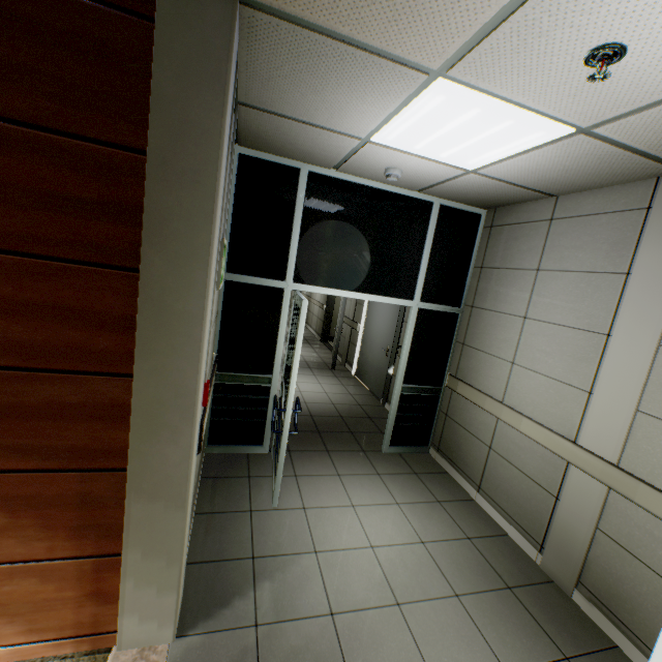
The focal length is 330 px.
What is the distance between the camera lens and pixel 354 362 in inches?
304

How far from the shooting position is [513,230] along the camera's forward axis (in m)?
3.65

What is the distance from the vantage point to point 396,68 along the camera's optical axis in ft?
5.48

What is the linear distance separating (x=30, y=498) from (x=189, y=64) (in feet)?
6.88

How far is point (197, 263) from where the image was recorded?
153 centimetres

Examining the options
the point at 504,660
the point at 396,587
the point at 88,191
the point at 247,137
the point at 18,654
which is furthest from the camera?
the point at 247,137

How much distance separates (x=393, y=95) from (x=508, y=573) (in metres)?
3.71

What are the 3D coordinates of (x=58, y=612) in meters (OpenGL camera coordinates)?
(-1.43, -1.48, -1.74)

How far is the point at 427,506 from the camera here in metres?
3.50

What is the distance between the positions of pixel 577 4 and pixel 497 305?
293 centimetres

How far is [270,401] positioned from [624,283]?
3462 millimetres

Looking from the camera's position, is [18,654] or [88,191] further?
[18,654]

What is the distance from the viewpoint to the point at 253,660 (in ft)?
6.24

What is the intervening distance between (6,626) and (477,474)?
3.93 m

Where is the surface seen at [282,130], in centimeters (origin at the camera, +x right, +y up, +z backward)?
(-39, 162, -268)

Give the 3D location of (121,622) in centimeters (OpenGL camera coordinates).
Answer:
(-115, -159, -181)

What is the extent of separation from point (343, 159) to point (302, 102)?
104cm

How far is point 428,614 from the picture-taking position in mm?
2336

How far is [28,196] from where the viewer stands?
1344 mm

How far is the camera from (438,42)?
1.45 metres

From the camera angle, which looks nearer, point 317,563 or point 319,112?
point 319,112

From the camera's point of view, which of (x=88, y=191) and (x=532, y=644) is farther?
(x=532, y=644)

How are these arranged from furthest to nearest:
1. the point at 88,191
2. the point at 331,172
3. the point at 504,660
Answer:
the point at 331,172
the point at 504,660
the point at 88,191
